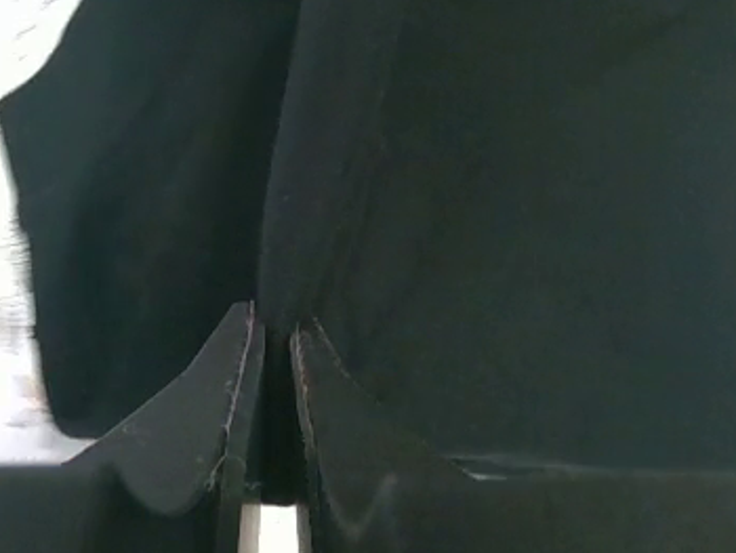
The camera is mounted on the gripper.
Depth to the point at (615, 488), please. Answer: Roughly 3.5 cm from the viewpoint.
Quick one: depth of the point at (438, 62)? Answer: 21.3 cm from the camera.
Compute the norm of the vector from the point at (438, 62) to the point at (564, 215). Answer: Straight line: 5.5 cm.
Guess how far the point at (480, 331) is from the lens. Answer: I'd estimate 22.3 cm.
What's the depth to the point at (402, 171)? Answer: Its depth is about 21.3 cm.
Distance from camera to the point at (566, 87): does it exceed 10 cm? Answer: Yes
